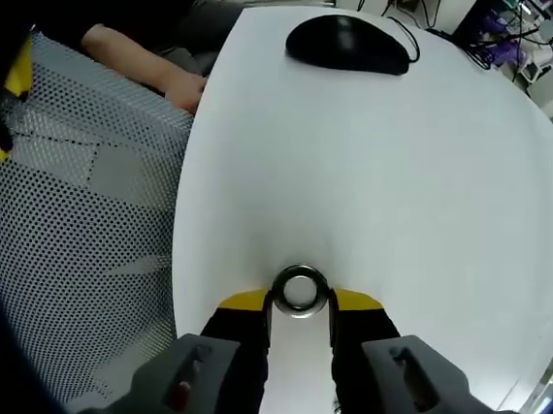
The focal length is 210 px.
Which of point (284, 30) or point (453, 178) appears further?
point (284, 30)

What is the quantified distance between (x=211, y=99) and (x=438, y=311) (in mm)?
255

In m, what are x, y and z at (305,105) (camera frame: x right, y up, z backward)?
(0.020, 0.076, -0.139)

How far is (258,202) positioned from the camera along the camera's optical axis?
135 mm

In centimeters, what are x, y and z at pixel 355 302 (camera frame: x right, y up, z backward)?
(3.8, -4.7, -8.8)

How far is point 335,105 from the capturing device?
0.448ft

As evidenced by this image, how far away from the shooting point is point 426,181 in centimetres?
12.2

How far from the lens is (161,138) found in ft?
0.452

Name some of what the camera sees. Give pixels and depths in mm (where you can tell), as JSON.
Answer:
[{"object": "grey mesh chair", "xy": [77, 221]}, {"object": "white table", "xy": [377, 182], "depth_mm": 127}, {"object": "black mouse", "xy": [346, 44], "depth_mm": 121}, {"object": "silver metal washer", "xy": [300, 292], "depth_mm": 124}]

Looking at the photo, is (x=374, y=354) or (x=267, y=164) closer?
(x=374, y=354)

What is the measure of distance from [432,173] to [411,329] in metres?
0.122

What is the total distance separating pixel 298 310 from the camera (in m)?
0.119

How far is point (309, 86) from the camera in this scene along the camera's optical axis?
141mm

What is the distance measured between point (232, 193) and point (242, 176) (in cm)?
1.3

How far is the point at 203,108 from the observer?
15.0 cm

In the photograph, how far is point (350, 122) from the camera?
134mm

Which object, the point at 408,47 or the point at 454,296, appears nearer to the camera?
the point at 454,296

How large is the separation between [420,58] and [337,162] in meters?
0.169
